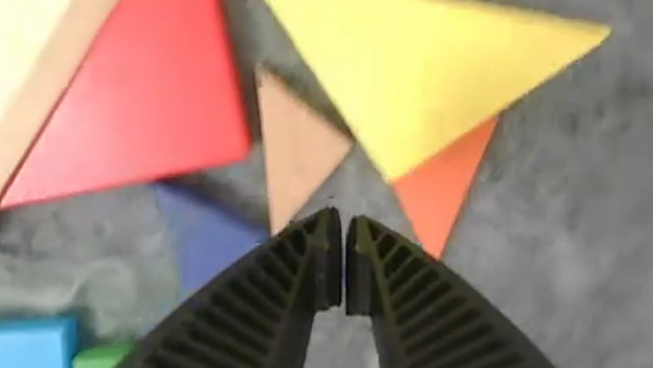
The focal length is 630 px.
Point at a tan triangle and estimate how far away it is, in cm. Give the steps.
Pixel: (297, 147)
Edge pixels: (263, 150), (352, 142)
Apparent size = √((352 − 263)² + (150 − 142)²) = 89 px
True size ≈ 2.5 cm
Depth = focal length × true size ÷ apparent size = 630 × 2.5 ÷ 89 = 17.7 cm
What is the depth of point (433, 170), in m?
0.183
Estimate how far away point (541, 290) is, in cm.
19.9
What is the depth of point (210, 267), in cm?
18.5
